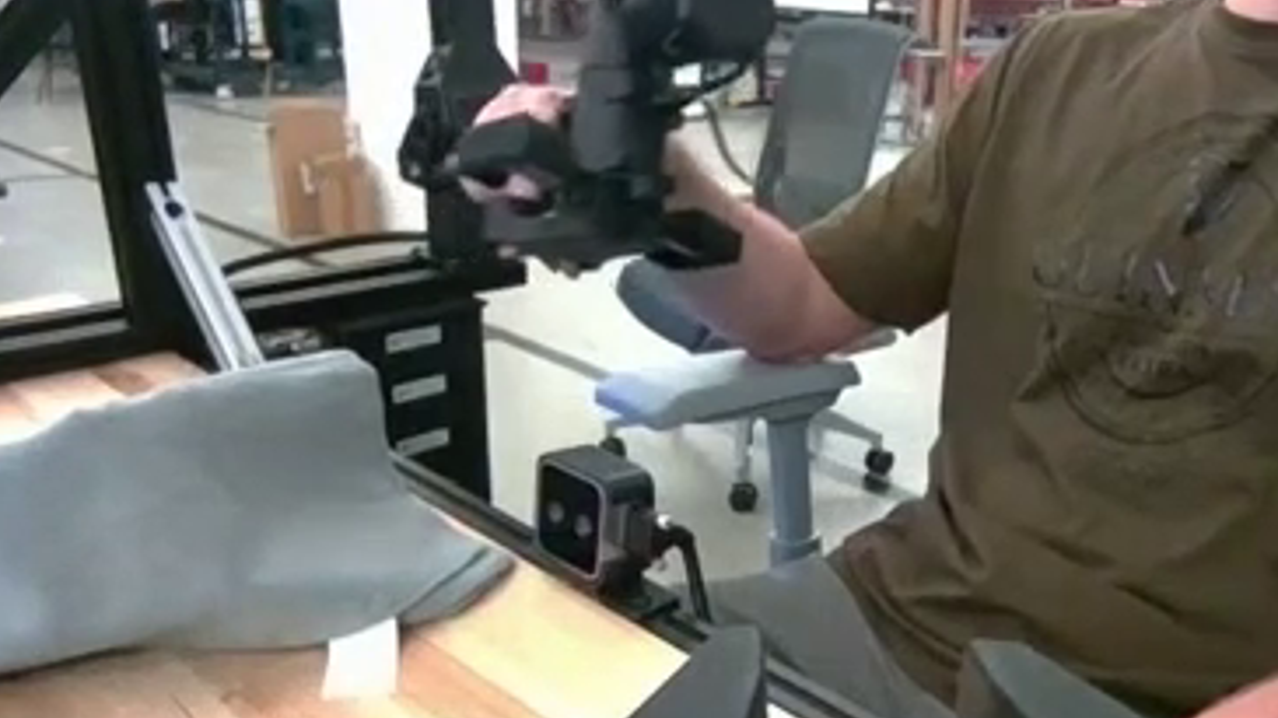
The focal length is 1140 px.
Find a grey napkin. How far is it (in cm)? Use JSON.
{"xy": [204, 520], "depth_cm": 42.3}
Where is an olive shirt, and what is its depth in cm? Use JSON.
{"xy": [1223, 222], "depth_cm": 57.6}
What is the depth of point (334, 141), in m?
3.390
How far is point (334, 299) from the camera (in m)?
0.857
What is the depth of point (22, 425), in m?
0.640
